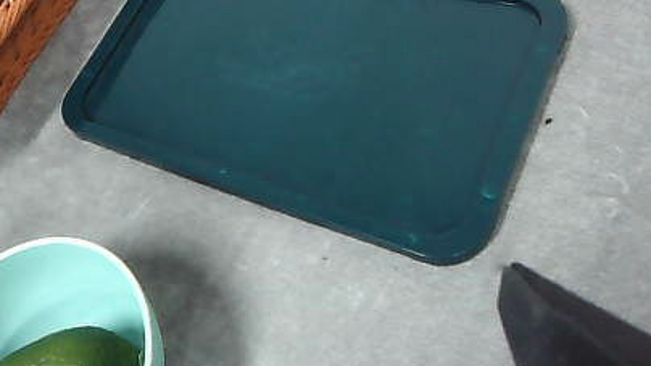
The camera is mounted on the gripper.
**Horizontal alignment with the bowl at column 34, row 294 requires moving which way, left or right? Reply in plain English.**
The answer is left.

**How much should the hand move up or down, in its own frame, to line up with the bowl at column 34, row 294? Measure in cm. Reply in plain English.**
14.4 cm down.

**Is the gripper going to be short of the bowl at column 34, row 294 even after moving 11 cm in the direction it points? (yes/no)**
Yes.

